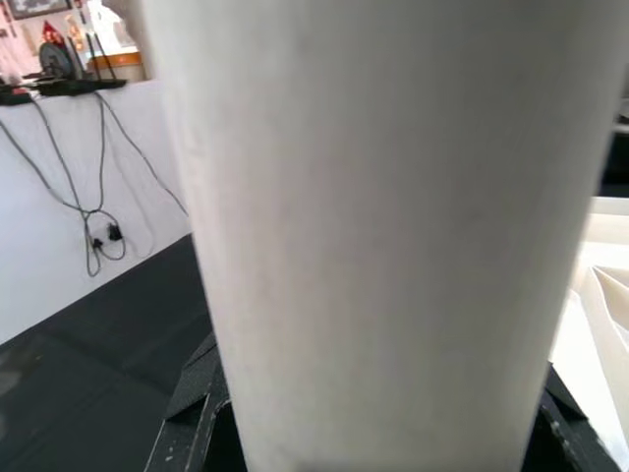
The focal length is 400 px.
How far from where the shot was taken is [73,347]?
0.387m

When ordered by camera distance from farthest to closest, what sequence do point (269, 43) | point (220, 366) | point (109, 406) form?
point (109, 406)
point (220, 366)
point (269, 43)

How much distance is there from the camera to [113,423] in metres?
0.304

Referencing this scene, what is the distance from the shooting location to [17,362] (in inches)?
14.95

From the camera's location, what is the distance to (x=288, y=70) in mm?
41

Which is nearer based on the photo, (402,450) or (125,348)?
(402,450)

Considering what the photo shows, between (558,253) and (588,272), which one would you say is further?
(588,272)

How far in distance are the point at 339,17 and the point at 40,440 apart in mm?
378

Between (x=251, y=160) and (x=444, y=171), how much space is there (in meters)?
0.022

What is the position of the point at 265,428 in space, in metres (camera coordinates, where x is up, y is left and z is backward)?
(-0.029, 0.007, -0.060)

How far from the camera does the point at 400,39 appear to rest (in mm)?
39

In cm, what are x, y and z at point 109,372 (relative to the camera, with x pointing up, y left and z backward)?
(-12.3, 18.2, -35.2)

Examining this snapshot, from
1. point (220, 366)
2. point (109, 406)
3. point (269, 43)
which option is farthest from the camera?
point (109, 406)

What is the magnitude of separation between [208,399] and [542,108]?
63 mm

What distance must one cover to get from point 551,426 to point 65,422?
361mm

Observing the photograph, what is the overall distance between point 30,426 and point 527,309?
0.389 meters

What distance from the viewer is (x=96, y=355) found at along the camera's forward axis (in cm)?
37.3

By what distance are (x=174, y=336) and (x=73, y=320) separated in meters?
0.133

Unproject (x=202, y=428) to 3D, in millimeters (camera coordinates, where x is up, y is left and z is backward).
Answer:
(-30, 17, -62)

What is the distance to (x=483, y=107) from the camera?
0.132 ft

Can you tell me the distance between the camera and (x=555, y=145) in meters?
0.043

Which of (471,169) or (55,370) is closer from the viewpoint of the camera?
(471,169)

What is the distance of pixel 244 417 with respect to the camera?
6.2 centimetres
